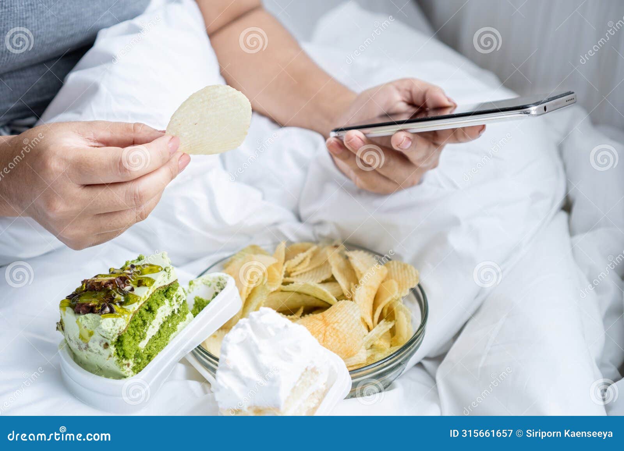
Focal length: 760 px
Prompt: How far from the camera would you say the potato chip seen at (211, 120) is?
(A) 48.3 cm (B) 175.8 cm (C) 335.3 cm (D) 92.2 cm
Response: A

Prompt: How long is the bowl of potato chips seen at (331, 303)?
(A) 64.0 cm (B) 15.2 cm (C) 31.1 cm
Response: B

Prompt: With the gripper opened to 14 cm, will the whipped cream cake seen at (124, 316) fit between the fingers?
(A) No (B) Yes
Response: B

